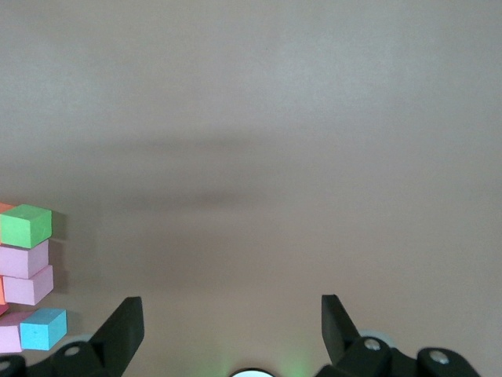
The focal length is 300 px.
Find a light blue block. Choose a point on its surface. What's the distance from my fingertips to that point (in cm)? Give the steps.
Where the fingertips would meet: pixel (233, 300), depth ≈ 16.4 cm
Light blue block: pixel (44, 327), depth ≈ 64.2 cm
Ahead = object depth − fingertip depth = 64.2 − 16.4 = 47.8 cm
Right of the fingertips ≈ -43.5 cm
Down from the fingertips ≈ 23.5 cm
Straight-line distance = √(ahead² + right² + down²) = √(47.8² + (-43.5)² + 23.5²) = 68.8 cm
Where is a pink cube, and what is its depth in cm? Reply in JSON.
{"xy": [21, 290], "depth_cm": 61.1}
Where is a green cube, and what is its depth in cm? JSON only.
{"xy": [27, 224], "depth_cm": 56.9}
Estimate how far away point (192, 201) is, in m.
0.61
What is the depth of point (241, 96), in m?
0.55
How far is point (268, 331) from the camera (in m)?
0.69
